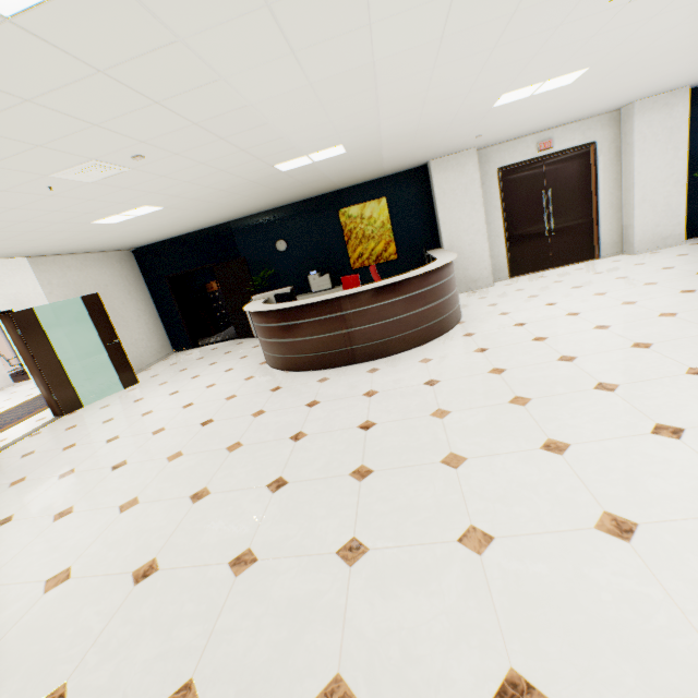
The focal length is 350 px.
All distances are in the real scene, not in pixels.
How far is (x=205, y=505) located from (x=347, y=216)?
7.24 m

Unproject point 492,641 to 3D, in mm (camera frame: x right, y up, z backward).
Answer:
(637, -1301, -1551)

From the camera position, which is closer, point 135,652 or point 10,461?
point 135,652

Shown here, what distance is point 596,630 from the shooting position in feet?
4.91

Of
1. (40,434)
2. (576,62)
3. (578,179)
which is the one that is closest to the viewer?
(576,62)

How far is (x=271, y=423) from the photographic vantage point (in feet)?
13.7

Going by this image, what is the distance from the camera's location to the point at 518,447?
2.71 meters

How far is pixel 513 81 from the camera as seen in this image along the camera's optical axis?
3.84 meters

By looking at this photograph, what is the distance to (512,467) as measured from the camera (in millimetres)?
2529

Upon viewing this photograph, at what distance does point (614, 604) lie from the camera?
1570 millimetres

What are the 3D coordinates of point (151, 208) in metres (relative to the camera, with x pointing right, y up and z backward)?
(-3.06, 2.16, -5.39)

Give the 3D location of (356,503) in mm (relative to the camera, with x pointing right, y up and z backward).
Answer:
(52, -1137, -2572)

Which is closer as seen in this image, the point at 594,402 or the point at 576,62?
the point at 594,402

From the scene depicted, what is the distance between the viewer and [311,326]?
211 inches

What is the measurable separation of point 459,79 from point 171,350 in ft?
31.4

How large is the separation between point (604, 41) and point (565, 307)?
131 inches

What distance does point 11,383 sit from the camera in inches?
467

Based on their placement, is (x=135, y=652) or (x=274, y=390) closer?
(x=135, y=652)

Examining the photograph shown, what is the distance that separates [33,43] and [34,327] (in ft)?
21.3

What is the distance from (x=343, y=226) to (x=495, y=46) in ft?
19.3

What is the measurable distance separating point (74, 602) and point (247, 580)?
49.0 inches

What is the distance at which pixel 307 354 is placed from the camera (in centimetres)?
557

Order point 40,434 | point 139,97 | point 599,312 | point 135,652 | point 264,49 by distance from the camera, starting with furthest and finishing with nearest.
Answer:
point 40,434 → point 599,312 → point 139,97 → point 264,49 → point 135,652
